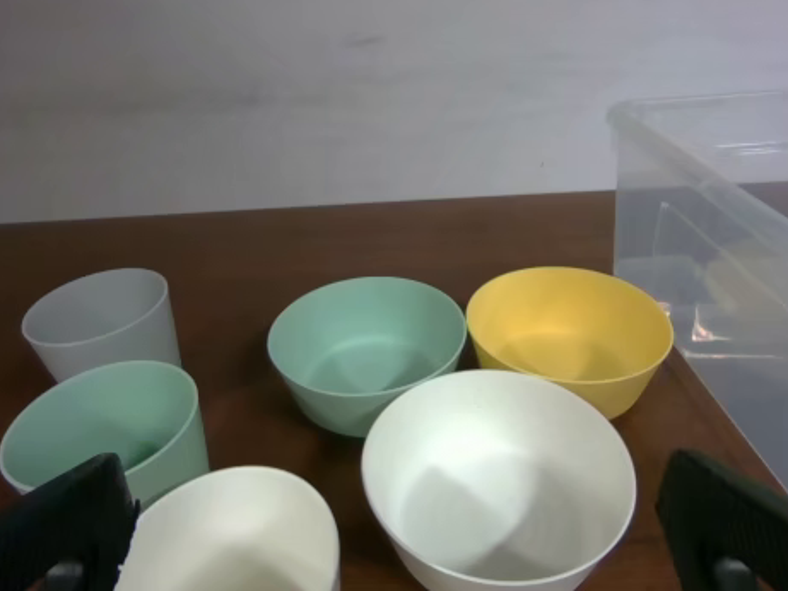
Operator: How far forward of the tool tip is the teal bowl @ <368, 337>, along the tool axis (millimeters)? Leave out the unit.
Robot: 266
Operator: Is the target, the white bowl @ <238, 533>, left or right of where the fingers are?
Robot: left
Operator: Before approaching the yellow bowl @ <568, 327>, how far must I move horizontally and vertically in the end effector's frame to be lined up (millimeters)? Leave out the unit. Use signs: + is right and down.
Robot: 116, 126
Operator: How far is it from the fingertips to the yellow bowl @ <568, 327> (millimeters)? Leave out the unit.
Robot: 317
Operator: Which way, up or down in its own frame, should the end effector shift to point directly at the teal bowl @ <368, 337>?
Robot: down
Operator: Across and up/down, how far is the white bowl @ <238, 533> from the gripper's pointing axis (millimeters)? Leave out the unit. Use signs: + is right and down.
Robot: -70, 130
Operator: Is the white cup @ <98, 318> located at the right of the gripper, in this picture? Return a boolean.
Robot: False
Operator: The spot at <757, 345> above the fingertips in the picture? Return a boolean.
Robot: True
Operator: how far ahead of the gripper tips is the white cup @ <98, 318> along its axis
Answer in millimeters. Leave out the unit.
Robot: 222
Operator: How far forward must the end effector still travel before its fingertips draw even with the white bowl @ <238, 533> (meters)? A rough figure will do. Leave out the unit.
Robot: 0.10
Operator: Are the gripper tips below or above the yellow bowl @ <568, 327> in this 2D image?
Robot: Below
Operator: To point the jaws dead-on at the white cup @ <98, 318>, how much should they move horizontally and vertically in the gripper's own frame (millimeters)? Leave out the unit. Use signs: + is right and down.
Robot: -185, 94
